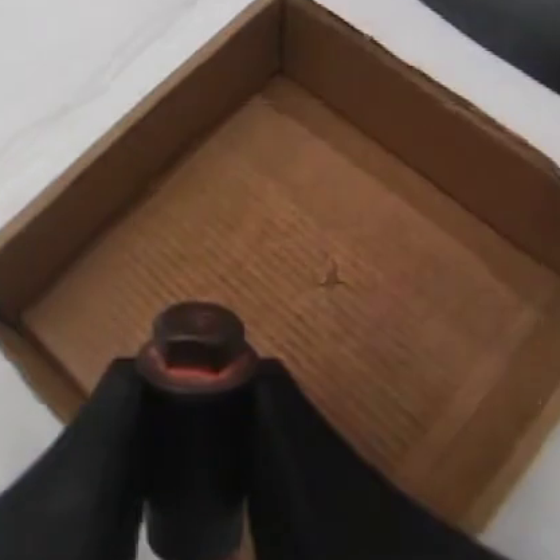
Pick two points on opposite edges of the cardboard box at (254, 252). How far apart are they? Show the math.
Physical size ≈ 16.0 cm
Edge pixels: (96, 143), (537, 448)
Size in pixels = √((537 − 96)² + (448 − 143)²) = 536 px
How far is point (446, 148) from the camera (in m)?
0.237
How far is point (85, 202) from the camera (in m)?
0.227
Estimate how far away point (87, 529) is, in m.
0.067
